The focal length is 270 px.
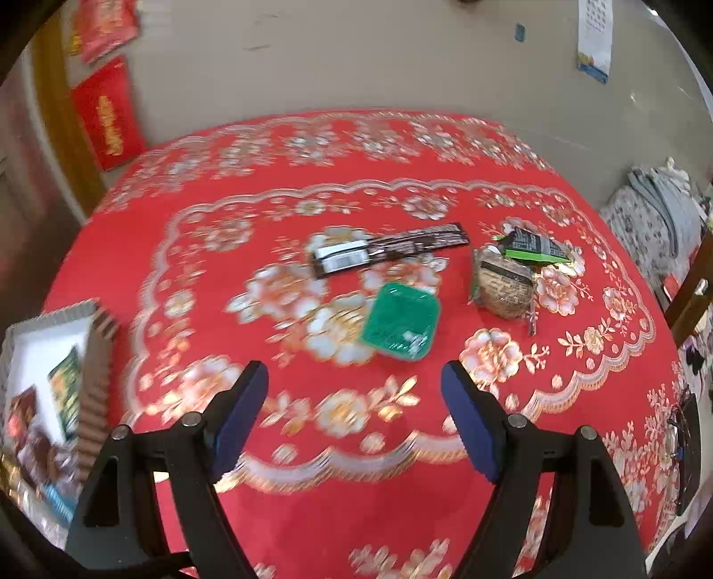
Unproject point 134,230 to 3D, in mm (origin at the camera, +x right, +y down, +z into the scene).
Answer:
(-267, -78, 249)

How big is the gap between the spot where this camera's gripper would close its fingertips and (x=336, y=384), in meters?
0.041

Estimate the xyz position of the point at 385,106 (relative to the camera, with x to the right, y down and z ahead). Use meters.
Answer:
(0.068, -0.398, 0.478)

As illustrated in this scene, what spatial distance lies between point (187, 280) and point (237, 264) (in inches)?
1.89

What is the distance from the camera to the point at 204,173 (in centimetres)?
31.4

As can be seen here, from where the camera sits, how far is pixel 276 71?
38.0 centimetres

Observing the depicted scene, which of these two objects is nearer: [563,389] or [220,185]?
[563,389]

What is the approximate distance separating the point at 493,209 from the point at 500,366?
0.191 meters

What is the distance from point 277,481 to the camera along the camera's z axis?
0.127 meters

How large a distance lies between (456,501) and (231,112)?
65.5cm

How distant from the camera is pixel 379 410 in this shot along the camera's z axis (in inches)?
6.09

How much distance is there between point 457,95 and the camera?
1.512 ft

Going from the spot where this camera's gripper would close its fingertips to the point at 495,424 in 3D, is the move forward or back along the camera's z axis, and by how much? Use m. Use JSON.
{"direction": "back", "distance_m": 0.062}

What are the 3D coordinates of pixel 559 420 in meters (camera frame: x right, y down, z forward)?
(0.153, 0.093, 0.143)

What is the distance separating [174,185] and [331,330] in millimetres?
316

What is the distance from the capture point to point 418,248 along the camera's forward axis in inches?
8.85

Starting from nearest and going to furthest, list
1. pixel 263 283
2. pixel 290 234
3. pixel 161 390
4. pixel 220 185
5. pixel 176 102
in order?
pixel 161 390 < pixel 263 283 < pixel 290 234 < pixel 220 185 < pixel 176 102

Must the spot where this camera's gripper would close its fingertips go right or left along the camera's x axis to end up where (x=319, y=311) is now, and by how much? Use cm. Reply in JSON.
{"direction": "left", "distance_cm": 2.4}

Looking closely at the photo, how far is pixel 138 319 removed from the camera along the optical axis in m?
0.182

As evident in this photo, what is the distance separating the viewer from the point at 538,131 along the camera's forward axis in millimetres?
530

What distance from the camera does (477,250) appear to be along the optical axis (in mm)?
210

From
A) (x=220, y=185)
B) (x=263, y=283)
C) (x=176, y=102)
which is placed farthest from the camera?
(x=176, y=102)

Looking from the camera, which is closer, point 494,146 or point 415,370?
point 415,370

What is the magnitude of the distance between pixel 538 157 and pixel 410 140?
0.930 ft

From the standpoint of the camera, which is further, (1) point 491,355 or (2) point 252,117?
(2) point 252,117

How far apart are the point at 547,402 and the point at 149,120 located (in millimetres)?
760

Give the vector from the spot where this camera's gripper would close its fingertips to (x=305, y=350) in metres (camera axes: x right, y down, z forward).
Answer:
(-0.032, 0.002, 0.046)
